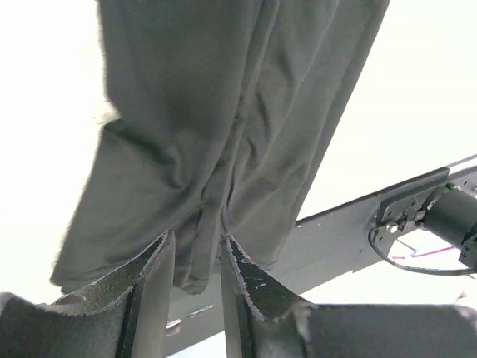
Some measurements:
Operator: Measure the sideways offset of the black cloth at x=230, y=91 from the jaws.
Robot: 0.017 m right
Operator: Along the approach axis, how far is the black cloth ahead of the jaws?
Robot: ~0.097 m
